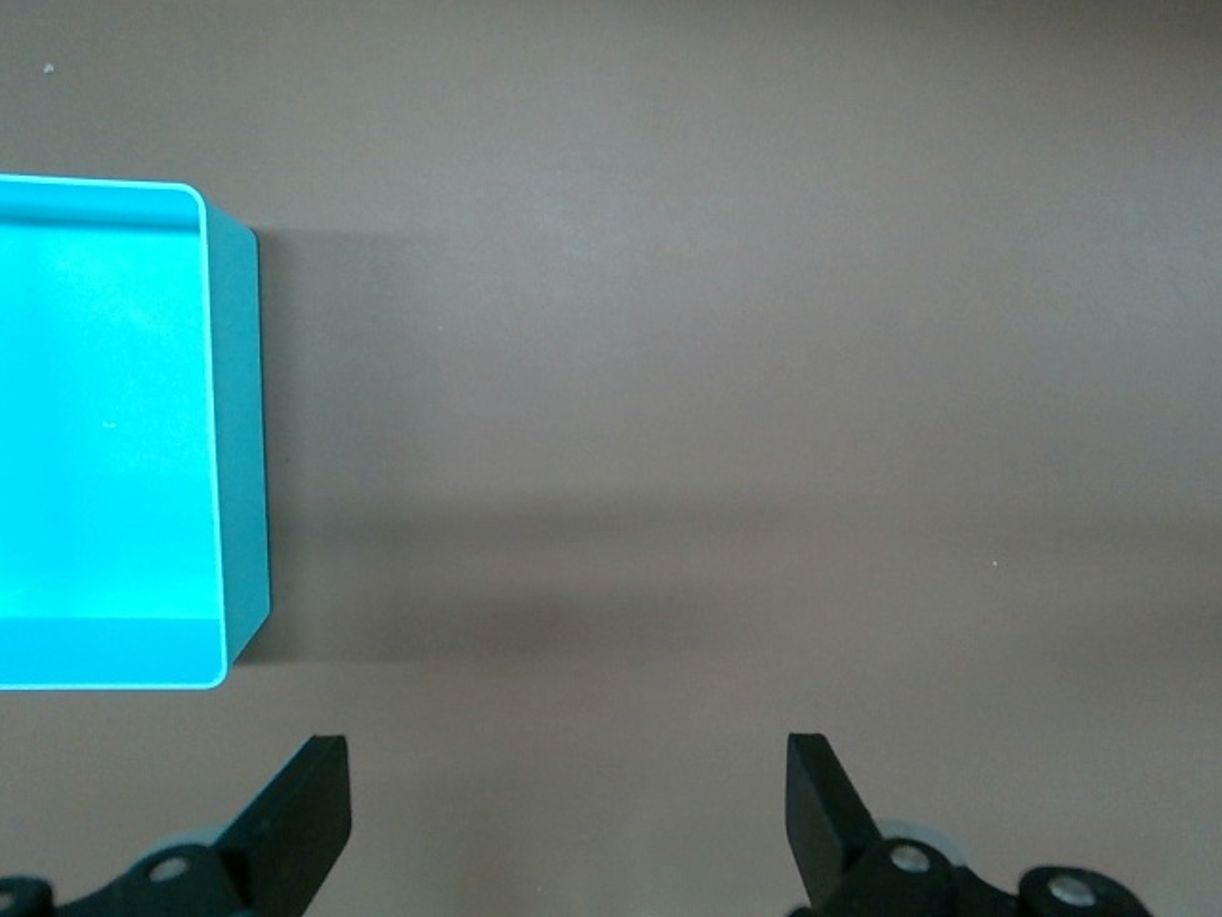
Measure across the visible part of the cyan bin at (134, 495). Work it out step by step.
Physical size ≈ 31.7 cm
Edge pixels: (134, 182), (134, 686)
Size in pixels = 686 − 182 = 504 px
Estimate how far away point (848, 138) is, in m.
0.548
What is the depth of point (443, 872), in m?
0.634
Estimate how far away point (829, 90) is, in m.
0.541
